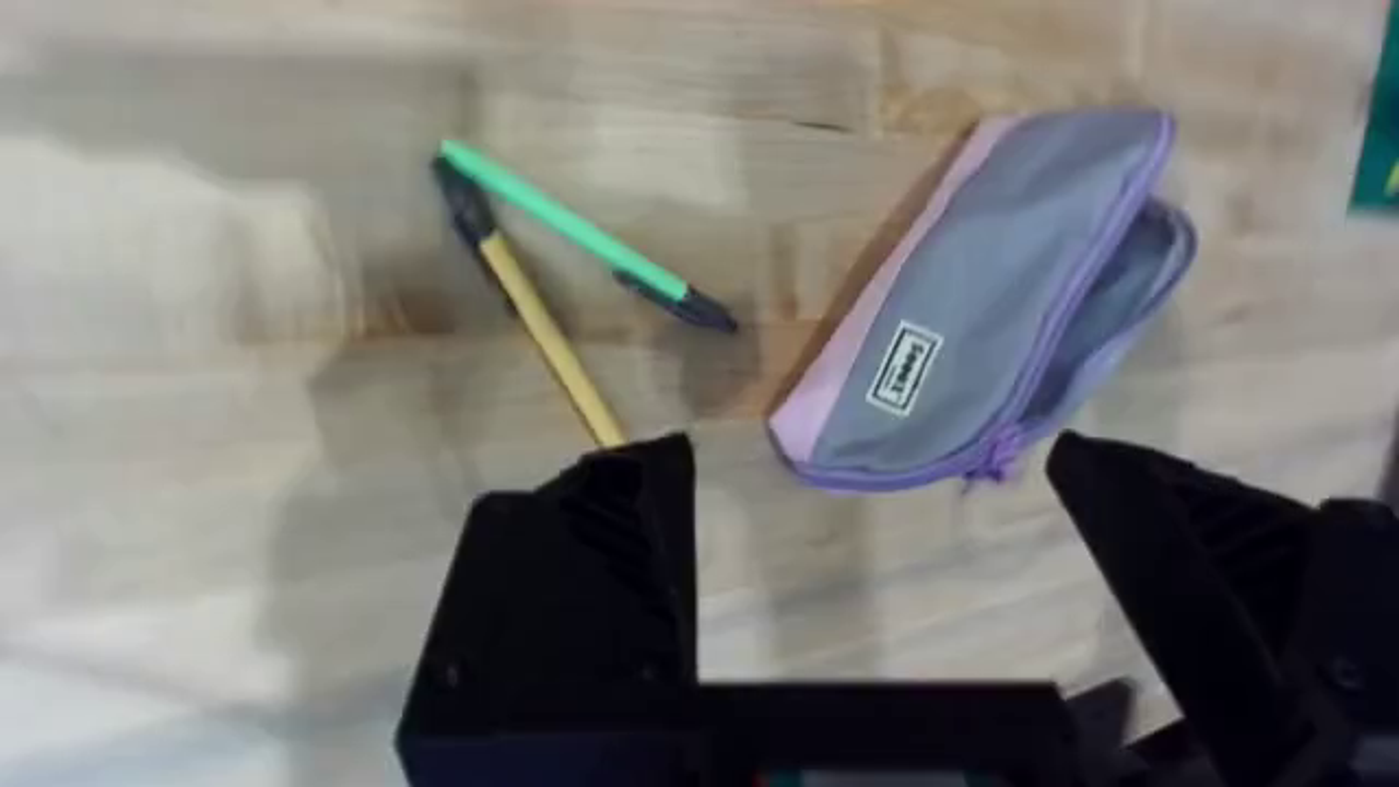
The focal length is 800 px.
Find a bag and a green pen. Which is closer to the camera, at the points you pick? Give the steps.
Bag: pixel (982, 307), depth ≈ 35.8 cm
Green pen: pixel (558, 219), depth ≈ 31.2 cm
Depths: 31.2 < 35.8
Closer to the camera: green pen
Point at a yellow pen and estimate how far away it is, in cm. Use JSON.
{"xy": [547, 339], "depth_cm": 32.3}
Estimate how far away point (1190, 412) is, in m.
0.588
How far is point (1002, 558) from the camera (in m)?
0.513
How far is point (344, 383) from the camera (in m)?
0.293
